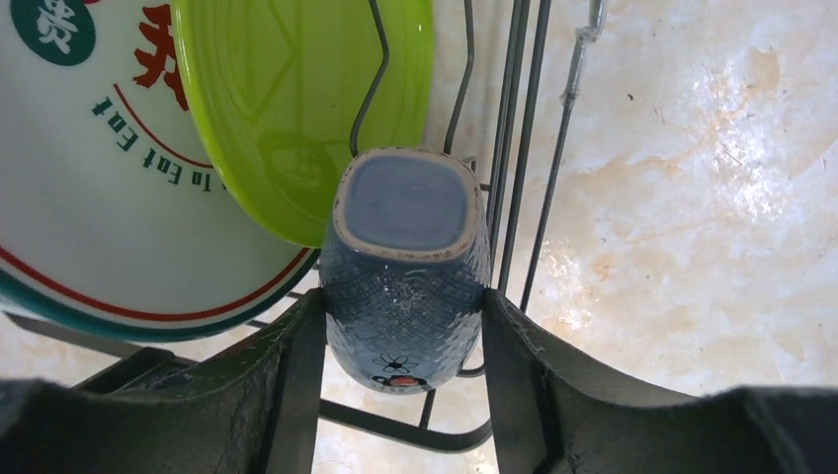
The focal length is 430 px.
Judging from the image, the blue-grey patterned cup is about 3 inches long.
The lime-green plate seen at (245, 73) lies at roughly 5 inches from the camera.
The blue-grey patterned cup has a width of 2 inches.
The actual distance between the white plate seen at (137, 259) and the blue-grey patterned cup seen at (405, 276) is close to 3 inches.
